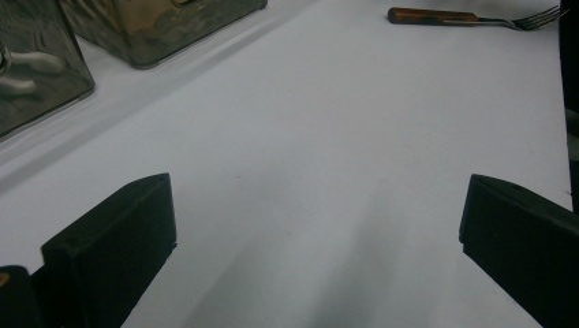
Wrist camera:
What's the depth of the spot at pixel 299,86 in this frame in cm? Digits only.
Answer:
20.9
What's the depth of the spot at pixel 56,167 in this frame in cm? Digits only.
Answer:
14.3
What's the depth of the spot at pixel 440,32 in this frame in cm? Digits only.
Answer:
29.9
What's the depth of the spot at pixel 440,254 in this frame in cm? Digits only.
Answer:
14.0
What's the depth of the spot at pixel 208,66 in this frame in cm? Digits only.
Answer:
21.0
